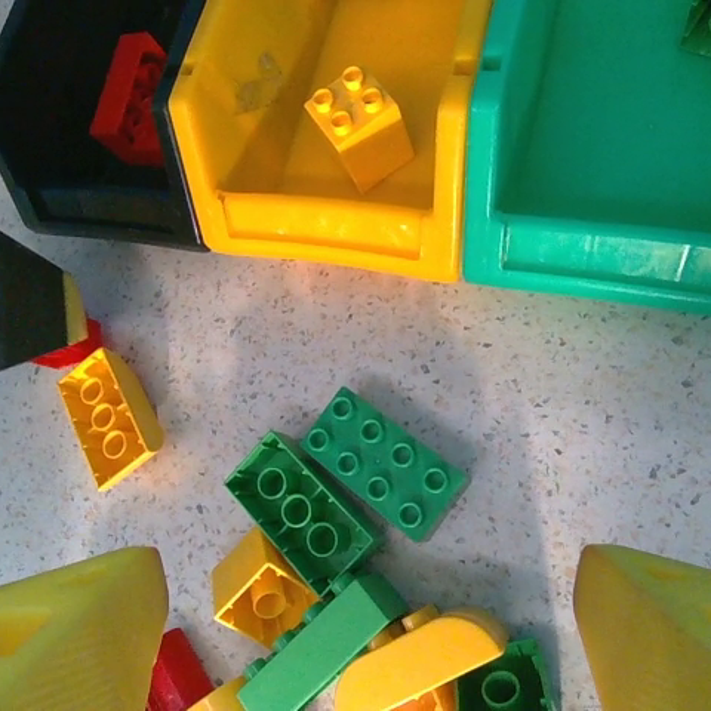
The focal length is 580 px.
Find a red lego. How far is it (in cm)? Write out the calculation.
Position in the image: (123, 126)
Edge pixels: (125, 160), (130, 35)
Span in pixels = sqrt((130 - 125)^2 + (160 - 35)^2) = 125 px
Real span ≈ 6.9 cm
Depth = focal length * real span / span in pixels = 580 * 6.9 / 125 = 32.0 cm
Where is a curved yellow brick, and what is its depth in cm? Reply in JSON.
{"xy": [462, 640], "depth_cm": 19.4}
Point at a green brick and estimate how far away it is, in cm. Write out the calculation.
Position in the image: (385, 467)
Edge pixels: (319, 420), (446, 512)
Span in pixels = sqrt((446 - 319)^2 + (512 - 420)^2) = 157 px
Real span ≈ 6.4 cm
Depth = focal length * real span / span in pixels = 580 * 6.4 / 157 = 23.6 cm
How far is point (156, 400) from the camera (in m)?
0.295
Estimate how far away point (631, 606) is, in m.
0.076
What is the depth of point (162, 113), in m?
0.236
